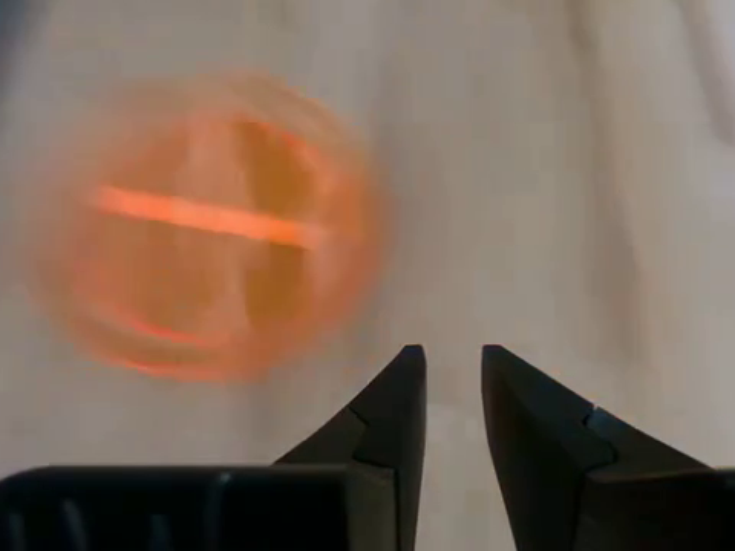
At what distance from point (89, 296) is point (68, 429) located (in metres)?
0.059

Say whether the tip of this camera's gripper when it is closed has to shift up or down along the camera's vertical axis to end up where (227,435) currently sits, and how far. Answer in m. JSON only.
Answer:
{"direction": "down", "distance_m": 0.050}

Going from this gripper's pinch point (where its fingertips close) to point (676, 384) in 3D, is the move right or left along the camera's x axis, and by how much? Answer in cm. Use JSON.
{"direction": "right", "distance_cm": 13.2}

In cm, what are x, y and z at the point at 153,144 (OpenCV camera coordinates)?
(-11.1, -6.8, 26.8)

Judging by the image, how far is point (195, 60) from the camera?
0.290 meters

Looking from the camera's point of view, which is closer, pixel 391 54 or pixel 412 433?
pixel 412 433

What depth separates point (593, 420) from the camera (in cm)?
6.8

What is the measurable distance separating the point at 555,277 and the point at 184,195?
19.3 centimetres

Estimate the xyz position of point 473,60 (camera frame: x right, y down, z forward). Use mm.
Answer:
(66, -132, 297)

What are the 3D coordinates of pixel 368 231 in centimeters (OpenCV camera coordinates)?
(0.1, -2.2, 25.3)

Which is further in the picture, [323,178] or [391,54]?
[391,54]

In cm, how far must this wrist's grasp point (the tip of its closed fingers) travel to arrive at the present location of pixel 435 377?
12.5

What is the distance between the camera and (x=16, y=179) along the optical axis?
258 mm

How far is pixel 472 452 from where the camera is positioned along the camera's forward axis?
21.7 centimetres

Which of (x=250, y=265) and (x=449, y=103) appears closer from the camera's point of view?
(x=250, y=265)

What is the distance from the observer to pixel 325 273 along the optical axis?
0.244m

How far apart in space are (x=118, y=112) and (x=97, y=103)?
13mm

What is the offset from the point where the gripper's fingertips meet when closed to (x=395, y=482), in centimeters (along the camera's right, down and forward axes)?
(-1.7, 0.8, -4.3)

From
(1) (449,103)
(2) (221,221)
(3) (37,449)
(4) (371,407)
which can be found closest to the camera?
(4) (371,407)

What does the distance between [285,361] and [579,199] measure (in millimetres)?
178

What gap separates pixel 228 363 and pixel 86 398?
6.0 centimetres

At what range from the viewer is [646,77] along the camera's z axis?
11.74 inches

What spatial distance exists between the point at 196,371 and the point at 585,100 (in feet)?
0.866

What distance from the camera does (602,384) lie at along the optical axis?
22.9 cm

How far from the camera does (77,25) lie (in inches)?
11.66

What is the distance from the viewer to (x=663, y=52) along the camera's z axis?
1.005 ft

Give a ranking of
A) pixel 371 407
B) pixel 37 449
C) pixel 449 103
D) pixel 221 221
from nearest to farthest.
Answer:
pixel 371 407, pixel 37 449, pixel 221 221, pixel 449 103
